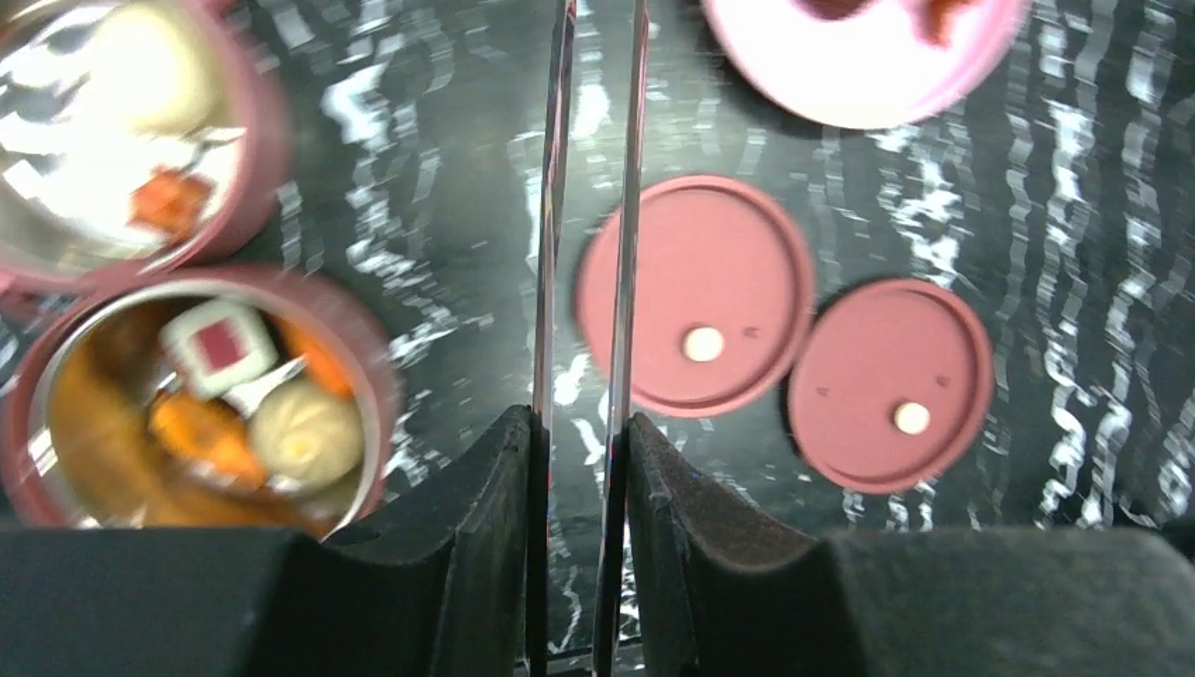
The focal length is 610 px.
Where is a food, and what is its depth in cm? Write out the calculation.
Position in the image: (305, 423)
Edges: (287, 478), (328, 394)
Apparent size = √((328 − 287)² + (478 − 394)²) = 93 px
Physical size ≈ 5.0 cm
Distance from the camera = focal length × physical size / apparent size = 610 × 5.0 / 93 = 32.8 cm
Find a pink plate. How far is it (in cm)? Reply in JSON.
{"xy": [857, 71], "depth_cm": 35.7}
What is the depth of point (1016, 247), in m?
0.408
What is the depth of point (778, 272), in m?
0.377
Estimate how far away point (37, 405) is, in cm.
24.2
